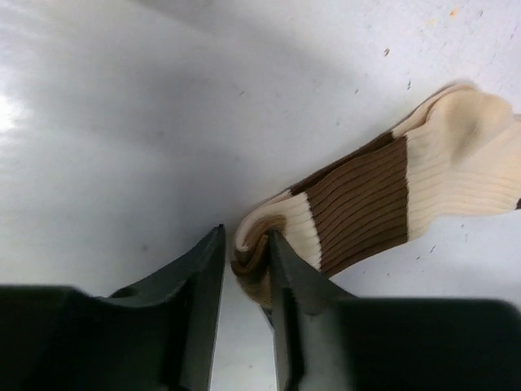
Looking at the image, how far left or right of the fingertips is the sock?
12.0 cm to the right
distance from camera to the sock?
19.0 cm
